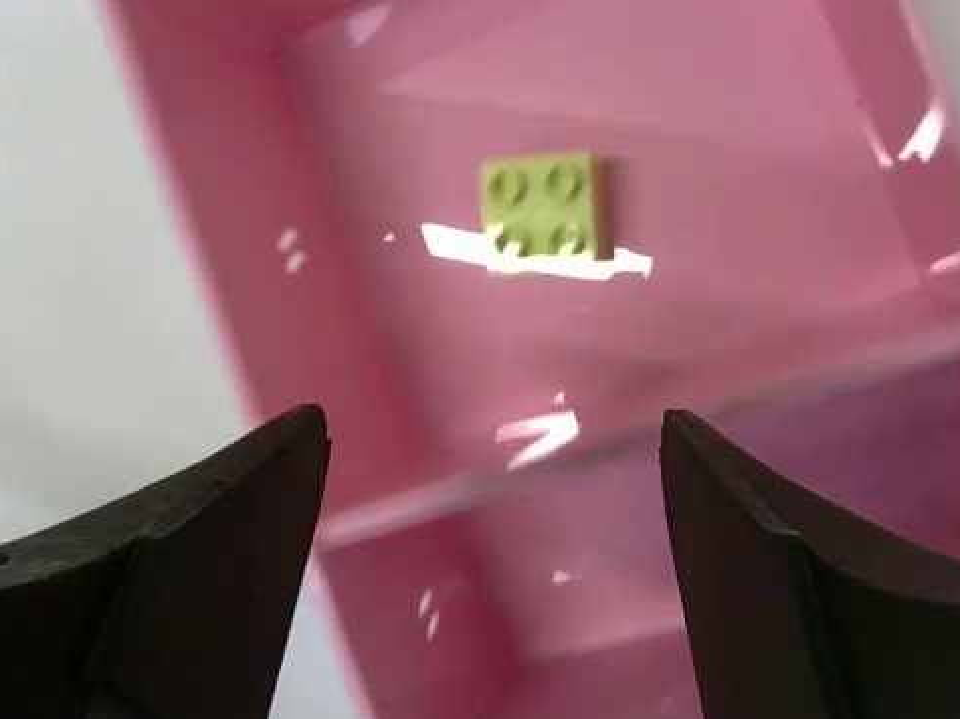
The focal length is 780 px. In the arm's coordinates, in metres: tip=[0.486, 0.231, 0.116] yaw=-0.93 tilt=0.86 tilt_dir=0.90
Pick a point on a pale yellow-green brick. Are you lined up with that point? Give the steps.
Pale yellow-green brick: at (543, 210)
Going straight down, the gripper lands at: (585, 378)
Offset right in the image ~ -0.008 m
Offset up in the image ~ 0.048 m
Image right, in the arm's axes = (cos(yaw), sin(yaw)) = (cos(-0.93), sin(-0.93)) = (0.598, -0.802)
Image up, in the arm's axes = (-sin(yaw), cos(yaw)) = (0.802, 0.598)
Move = offset right * image right + offset up * image up = -0.008 * (0.598, -0.802) + 0.048 * (0.802, 0.598) = (0.034, 0.035) m
New position = tip + move = (0.486, 0.231) + (0.034, 0.035) = (0.520, 0.266) m
Distance to move = sqrt(0.034**2 + 0.035**2) = 0.049 m
Lined up (within 0.02 m)? 0.049 >= 0.02, so no
